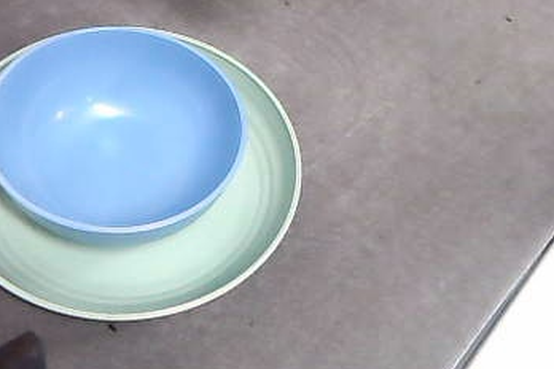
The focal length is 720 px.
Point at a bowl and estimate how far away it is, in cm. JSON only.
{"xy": [110, 128], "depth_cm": 43.9}
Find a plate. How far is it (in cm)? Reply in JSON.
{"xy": [223, 255], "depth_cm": 41.6}
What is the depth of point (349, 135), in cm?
48.8
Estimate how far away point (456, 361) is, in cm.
41.6
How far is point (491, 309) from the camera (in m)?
0.439
